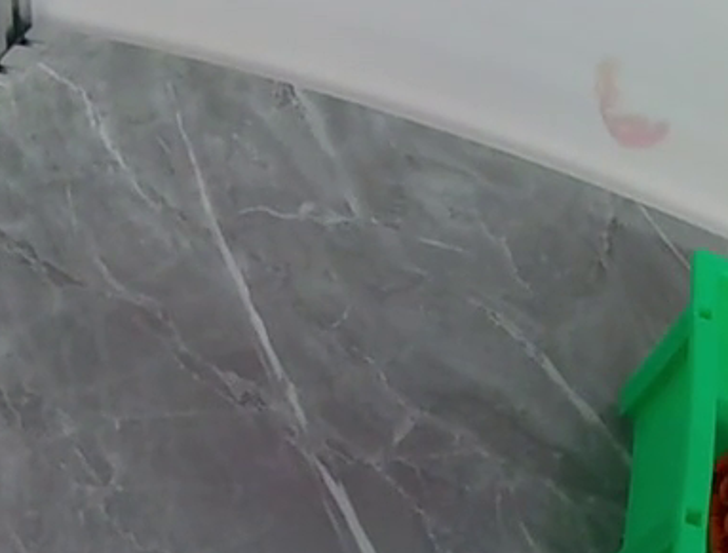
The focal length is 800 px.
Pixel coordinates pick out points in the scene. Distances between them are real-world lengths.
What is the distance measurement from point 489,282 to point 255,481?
0.503 ft

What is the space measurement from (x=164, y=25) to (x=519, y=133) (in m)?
0.234

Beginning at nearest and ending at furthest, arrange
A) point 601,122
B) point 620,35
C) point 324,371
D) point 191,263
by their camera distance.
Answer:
1. point 324,371
2. point 191,263
3. point 620,35
4. point 601,122

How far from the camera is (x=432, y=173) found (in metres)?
0.425

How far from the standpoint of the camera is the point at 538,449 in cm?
33.1

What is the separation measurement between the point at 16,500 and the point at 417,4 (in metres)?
0.324

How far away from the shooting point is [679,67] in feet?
1.330

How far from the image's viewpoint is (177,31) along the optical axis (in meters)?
0.479

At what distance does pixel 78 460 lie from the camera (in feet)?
0.970

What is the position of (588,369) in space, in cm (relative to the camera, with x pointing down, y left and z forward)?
(4.3, -10.5, 36.2)

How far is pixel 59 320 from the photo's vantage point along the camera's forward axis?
0.334 m

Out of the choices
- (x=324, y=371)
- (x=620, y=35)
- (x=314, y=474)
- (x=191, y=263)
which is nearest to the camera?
(x=314, y=474)

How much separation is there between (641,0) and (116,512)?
13.87 inches

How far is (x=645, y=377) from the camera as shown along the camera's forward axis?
33.4 centimetres

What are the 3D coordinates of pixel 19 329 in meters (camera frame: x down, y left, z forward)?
(0.019, 0.154, 0.328)

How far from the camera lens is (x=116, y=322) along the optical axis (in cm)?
33.8

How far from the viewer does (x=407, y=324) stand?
361mm

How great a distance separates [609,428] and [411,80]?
9.34 inches

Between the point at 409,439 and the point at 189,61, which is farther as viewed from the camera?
the point at 189,61

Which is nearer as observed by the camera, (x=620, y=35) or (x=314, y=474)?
(x=314, y=474)

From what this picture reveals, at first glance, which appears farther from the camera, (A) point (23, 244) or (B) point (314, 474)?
(A) point (23, 244)

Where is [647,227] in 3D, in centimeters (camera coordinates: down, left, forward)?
(-3.1, -15.9, 43.0)

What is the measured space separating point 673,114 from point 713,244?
0.080 metres
